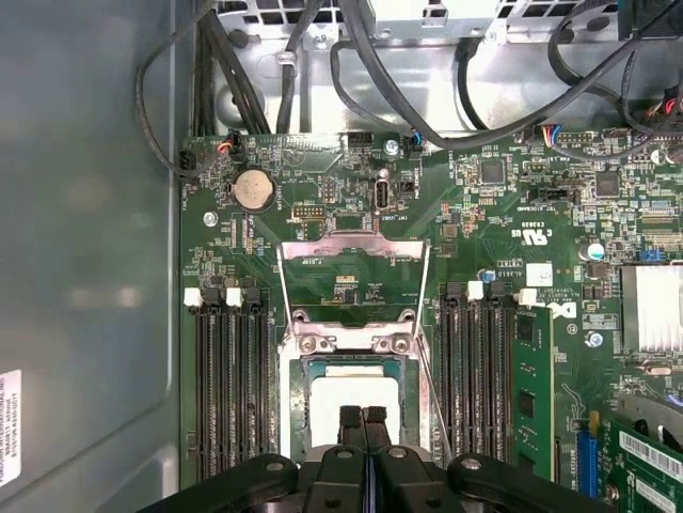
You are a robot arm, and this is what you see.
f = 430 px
In this image, is the cpu cover at column 352, row 242 over 9 centimeters away from the camera?
Answer: yes
Can you tell if the green circuit board at column 491, row 214 is more than 10 centimeters away from the camera?
Answer: yes
What is the Euclidean distance between the small flat square cpu at column 358, row 390 and the cpu cover at column 352, row 242? Measure in centimeters.
Answer: 7.4 centimeters
How long would a straight line from the spot at column 634, row 176 to the green circuit board at column 491, row 214 be? Measure in centimeters.
Answer: 7.5 centimeters
Could you estimate how far the spot at column 300, row 185 is from the camera? Measure in centimeters.
Answer: 22.0 centimeters
